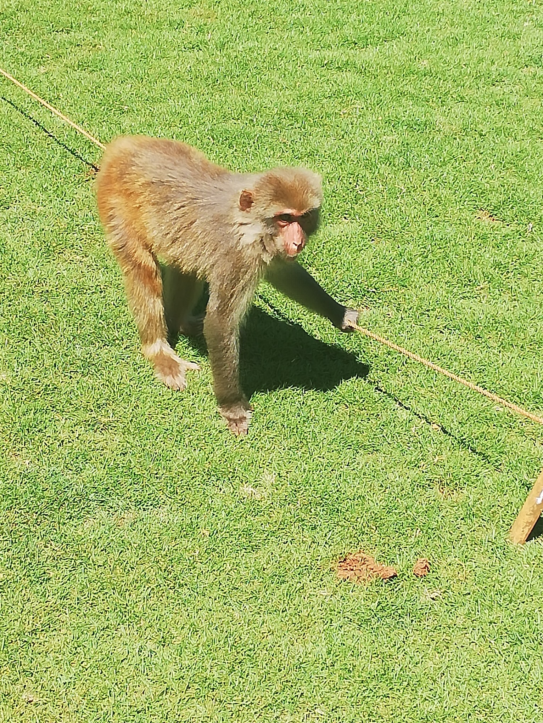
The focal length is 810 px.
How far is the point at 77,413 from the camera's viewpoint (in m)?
4.59

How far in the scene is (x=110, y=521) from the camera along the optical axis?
4134 millimetres

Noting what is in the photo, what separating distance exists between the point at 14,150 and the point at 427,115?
11.7 feet

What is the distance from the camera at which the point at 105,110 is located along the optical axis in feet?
22.2

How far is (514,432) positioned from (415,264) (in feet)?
4.95

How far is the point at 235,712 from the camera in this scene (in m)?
3.52

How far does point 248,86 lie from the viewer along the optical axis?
7.25m

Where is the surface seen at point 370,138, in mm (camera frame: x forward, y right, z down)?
(6799, 835, -1893)

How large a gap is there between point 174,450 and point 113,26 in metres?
5.24

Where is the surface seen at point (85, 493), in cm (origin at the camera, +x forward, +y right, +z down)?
(423, -97, 68)

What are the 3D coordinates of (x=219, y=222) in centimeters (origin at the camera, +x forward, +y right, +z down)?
(426, -28, -74)

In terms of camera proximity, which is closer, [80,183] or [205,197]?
[205,197]

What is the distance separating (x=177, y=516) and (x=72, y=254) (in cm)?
226

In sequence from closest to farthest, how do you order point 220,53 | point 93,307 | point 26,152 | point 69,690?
1. point 69,690
2. point 93,307
3. point 26,152
4. point 220,53

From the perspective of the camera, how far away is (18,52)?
24.1 feet

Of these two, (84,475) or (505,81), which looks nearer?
(84,475)

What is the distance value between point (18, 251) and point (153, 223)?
59.8 inches

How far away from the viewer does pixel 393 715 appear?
3.55 metres

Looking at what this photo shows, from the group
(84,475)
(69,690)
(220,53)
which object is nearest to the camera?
(69,690)

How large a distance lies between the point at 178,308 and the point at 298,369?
852 millimetres

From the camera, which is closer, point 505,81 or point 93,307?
point 93,307

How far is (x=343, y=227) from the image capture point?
5.96 meters

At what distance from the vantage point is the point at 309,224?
411 centimetres
